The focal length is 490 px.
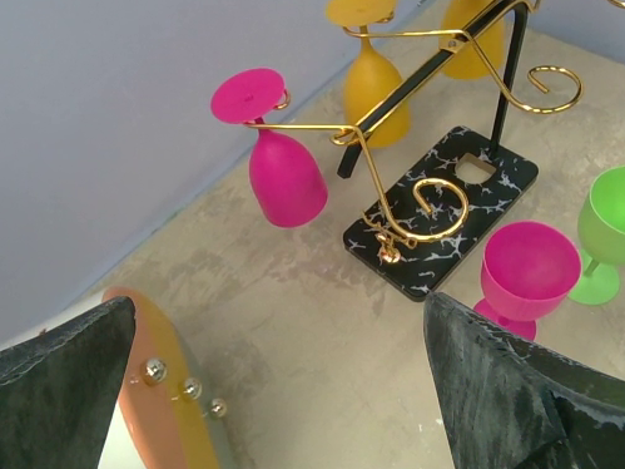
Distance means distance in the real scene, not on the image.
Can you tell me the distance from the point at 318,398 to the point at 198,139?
414mm

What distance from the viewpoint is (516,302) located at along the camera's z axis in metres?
0.443

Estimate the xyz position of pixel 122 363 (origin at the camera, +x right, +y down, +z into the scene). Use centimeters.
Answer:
(-5.4, 3.7, 13.8)

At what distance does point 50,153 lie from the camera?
1.904 ft

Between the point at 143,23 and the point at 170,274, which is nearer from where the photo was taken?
the point at 143,23

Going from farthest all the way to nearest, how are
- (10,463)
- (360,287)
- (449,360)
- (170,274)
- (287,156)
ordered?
1. (170,274)
2. (360,287)
3. (287,156)
4. (449,360)
5. (10,463)

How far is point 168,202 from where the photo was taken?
2.472ft

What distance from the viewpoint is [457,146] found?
2.339 ft

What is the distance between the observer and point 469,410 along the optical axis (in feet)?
0.369

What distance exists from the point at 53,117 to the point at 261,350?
376mm

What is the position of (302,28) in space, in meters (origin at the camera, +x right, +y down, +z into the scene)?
(-0.016, -0.328, 0.766)

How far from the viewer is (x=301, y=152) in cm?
52.4

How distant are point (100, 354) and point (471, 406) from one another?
91mm

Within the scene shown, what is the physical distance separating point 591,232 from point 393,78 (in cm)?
26.5

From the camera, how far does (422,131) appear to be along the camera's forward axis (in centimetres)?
76.2

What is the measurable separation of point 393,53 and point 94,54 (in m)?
0.520

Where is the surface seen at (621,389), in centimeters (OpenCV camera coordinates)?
(5.0, 2.5, 7.9)

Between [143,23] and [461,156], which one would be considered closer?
[143,23]

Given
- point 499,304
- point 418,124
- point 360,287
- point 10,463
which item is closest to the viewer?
point 10,463

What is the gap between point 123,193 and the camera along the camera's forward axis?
68.7 cm

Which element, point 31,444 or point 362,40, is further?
point 362,40

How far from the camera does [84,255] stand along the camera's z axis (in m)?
0.694

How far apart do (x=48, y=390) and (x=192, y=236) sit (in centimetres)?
64.8
